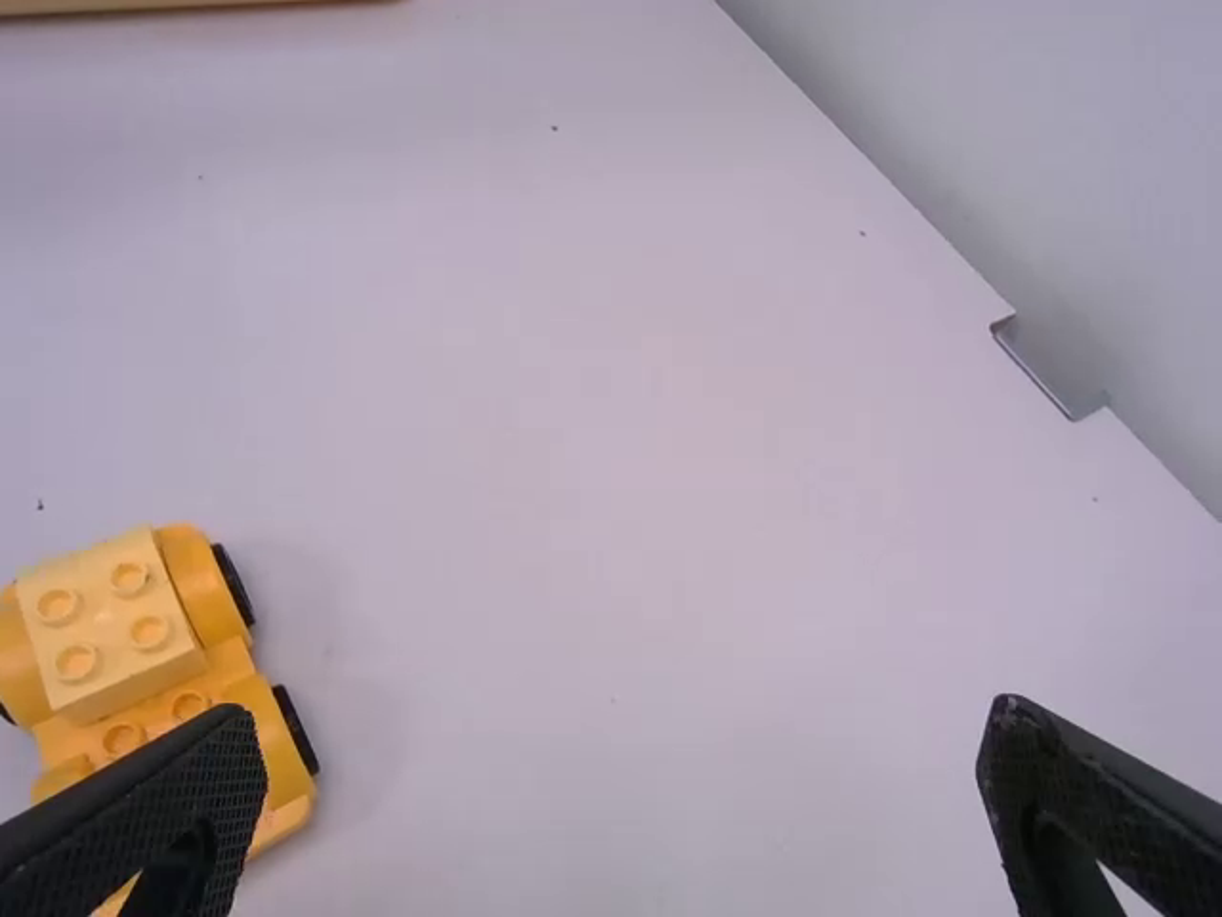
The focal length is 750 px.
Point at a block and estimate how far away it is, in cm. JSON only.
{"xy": [111, 639], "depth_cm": 18.1}
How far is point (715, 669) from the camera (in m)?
0.255
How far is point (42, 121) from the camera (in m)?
0.313
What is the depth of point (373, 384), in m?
0.283
